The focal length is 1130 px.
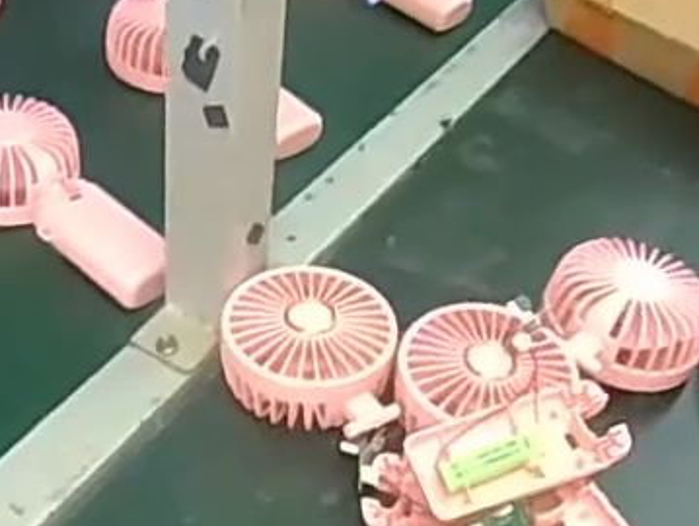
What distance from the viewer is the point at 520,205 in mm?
745

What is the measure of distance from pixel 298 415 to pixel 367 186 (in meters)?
0.21

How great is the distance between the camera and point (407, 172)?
75.4 cm

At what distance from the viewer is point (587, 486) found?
520 millimetres

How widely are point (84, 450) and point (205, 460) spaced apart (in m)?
0.06

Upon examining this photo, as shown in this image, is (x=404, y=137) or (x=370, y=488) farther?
(x=404, y=137)

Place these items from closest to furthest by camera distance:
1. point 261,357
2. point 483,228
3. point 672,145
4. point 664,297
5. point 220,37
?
point 220,37 → point 261,357 → point 664,297 → point 483,228 → point 672,145

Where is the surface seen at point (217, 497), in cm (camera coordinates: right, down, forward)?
(-6.3, 11.1, 53.8)

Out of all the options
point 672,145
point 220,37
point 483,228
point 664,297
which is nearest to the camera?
point 220,37

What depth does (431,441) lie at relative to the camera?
51.5cm

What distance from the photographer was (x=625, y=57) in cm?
85.0

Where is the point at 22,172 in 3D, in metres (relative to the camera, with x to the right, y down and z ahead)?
(-0.196, -0.054, 0.669)

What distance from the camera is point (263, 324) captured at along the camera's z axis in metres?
0.57

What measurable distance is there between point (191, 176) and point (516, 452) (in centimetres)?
20.2

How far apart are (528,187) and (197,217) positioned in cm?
27.6

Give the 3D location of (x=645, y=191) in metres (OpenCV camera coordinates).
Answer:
(0.197, -0.048, 0.765)

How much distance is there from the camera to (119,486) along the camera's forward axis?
53.5cm

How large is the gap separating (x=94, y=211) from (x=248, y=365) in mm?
169

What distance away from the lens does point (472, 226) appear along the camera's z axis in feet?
2.37

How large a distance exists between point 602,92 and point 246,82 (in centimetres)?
40.3

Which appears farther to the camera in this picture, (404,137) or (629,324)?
(404,137)

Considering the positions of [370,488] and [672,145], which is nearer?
[370,488]

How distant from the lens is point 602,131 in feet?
2.65
